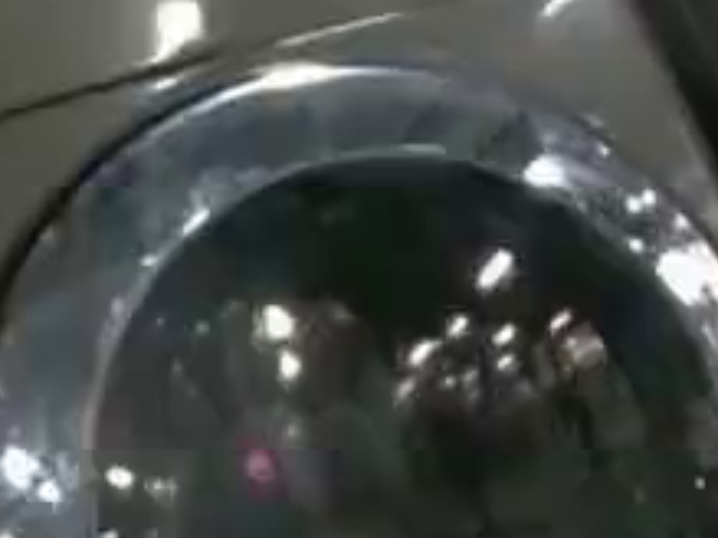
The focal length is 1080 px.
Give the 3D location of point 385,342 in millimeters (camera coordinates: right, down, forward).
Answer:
(15, 48, 698)

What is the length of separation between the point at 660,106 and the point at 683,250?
0.141 metres

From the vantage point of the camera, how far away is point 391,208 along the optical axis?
69.0 cm

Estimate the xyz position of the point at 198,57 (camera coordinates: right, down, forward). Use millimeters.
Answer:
(-102, -133, 680)

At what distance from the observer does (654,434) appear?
2.322 ft

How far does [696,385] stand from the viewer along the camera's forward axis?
69.8 cm

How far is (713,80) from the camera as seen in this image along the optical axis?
0.878m

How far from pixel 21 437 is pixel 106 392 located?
0.055 meters

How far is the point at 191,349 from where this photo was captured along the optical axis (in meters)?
0.644

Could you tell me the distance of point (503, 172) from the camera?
69.2 cm

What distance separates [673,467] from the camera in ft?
2.303

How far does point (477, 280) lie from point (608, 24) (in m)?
0.233

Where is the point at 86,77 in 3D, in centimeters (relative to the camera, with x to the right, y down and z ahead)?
(-16.6, -11.6, 64.9)

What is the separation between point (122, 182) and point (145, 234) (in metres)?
0.033

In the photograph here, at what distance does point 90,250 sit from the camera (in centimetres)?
59.8

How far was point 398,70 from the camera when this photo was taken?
0.685 metres

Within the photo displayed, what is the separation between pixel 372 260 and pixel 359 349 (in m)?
0.057

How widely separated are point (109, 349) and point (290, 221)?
142mm
